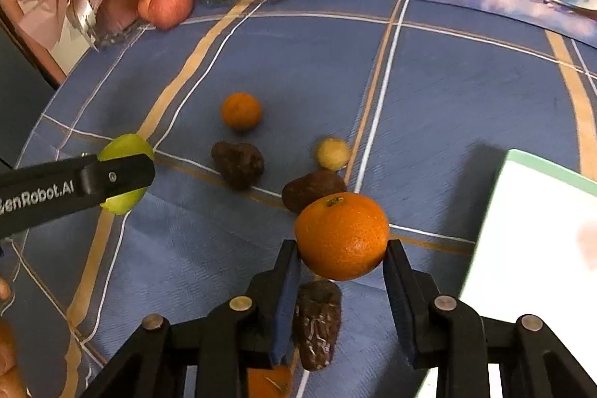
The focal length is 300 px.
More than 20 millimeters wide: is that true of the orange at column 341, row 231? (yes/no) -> yes
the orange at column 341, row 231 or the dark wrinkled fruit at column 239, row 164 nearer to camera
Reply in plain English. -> Between the orange at column 341, row 231 and the dark wrinkled fruit at column 239, row 164, the one that comes first in depth is the orange.
